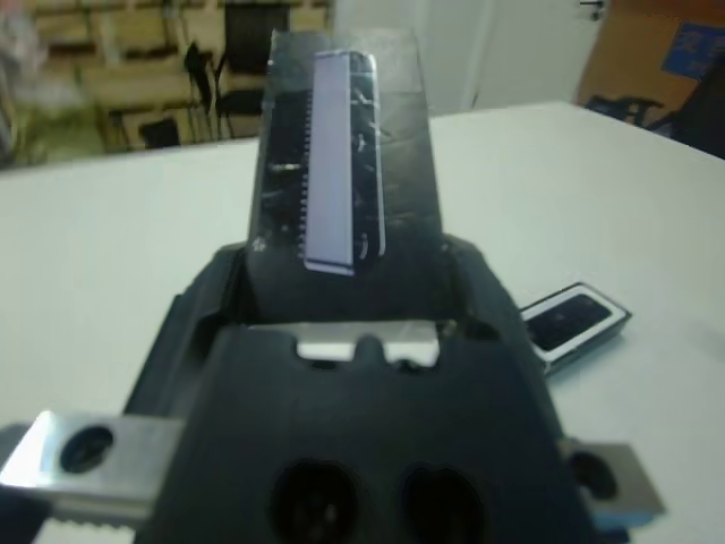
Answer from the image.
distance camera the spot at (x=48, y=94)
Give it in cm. 170.9 cm.
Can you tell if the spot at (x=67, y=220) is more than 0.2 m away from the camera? Yes.
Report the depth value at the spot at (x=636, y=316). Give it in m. 0.300 m.
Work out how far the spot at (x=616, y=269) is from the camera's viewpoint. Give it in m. 0.353 m.
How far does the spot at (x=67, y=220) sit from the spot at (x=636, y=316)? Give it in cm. 63.5 cm.
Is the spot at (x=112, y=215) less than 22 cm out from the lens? No.
